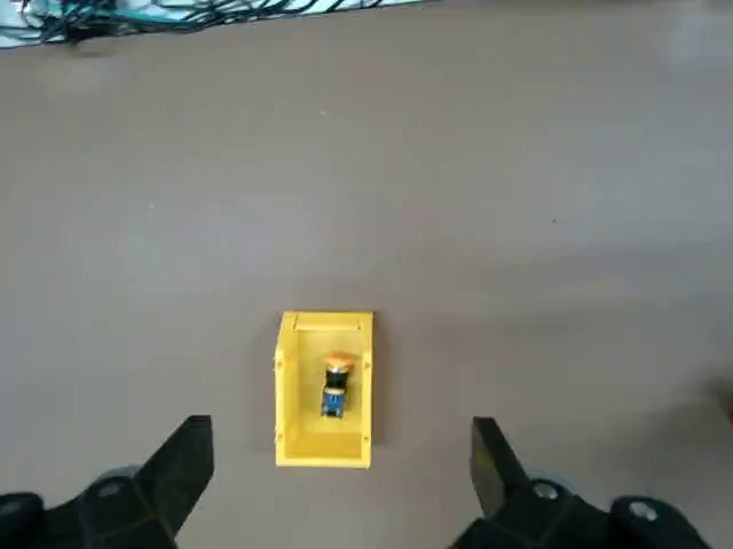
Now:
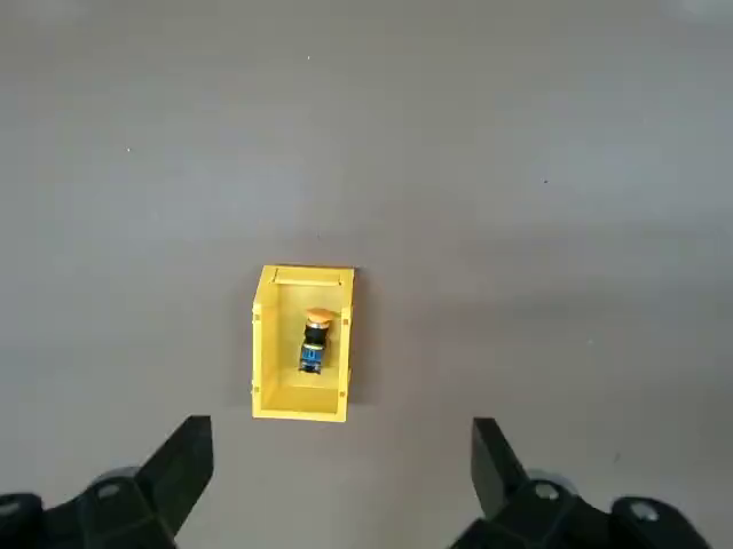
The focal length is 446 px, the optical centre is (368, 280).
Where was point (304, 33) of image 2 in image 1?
[316, 92]
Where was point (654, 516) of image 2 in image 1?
on the gripper
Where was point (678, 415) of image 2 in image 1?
[708, 448]
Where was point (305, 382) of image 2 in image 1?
[327, 427]
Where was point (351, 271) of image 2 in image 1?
[369, 315]
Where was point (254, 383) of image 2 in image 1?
[278, 430]
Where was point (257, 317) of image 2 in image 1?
[278, 364]
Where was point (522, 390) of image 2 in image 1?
[546, 427]
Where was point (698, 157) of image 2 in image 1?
[701, 190]
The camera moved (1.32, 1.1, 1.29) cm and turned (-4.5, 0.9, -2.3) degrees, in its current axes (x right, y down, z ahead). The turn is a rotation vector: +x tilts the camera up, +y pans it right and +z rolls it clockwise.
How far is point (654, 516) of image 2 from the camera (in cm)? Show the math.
Match in image 1: it moves with the camera, so can't triangulate
Estimated depth ~ 8.7 cm
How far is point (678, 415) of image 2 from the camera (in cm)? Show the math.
Match in image 1: (708, 448)
Lens distortion: small
Without the rotation = (708, 448) rotated by (4.5, -0.9, 2.3) degrees = (682, 420)
Shift in y = 420 - 415 = 5 px, too small to triangulate
Estimated depth ~ 60.5 cm
